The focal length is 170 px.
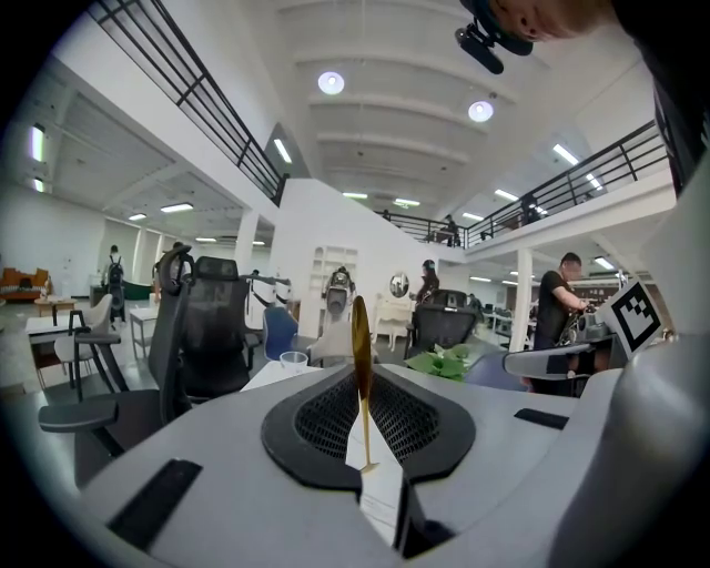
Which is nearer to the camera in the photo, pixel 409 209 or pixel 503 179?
pixel 503 179

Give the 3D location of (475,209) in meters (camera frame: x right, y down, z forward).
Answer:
(5.067, -3.234, 6.130)

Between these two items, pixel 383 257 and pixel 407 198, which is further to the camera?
pixel 407 198

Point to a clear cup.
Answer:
[292, 361]

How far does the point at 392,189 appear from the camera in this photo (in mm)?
6601

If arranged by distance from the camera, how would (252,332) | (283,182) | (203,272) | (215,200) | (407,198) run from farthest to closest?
(407,198) → (283,182) → (215,200) → (252,332) → (203,272)

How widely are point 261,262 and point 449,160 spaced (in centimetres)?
716.3

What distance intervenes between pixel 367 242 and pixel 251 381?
3.29m

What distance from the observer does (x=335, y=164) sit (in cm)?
551.1

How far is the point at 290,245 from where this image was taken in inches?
132.54

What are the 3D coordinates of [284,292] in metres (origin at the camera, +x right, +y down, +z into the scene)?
(-1.379, 0.172, 2.955)

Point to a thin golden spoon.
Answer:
(361,327)

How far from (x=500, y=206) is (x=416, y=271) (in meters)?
5.84

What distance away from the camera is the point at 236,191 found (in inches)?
83.37

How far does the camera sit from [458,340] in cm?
125.0

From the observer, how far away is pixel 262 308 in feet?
7.61

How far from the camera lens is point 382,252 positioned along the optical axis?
3467 millimetres

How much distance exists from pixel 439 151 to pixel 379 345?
6042 millimetres

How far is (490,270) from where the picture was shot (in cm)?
567.6
